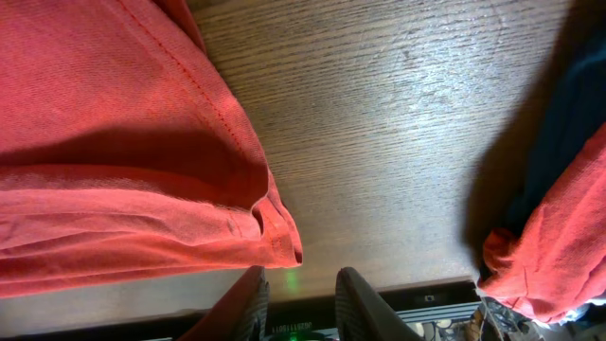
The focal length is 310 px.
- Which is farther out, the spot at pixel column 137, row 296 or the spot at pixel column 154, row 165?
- the spot at pixel column 137, row 296
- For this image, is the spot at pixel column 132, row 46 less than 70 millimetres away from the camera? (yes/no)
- no
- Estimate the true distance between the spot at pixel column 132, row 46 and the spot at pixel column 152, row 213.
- about 88 millimetres
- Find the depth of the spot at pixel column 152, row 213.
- about 164 millimetres
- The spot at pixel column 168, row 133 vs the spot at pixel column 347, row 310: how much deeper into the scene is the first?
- about 63 millimetres
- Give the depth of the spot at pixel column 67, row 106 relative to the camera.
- about 129 millimetres
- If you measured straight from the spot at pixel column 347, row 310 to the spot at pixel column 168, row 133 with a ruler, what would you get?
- about 109 millimetres
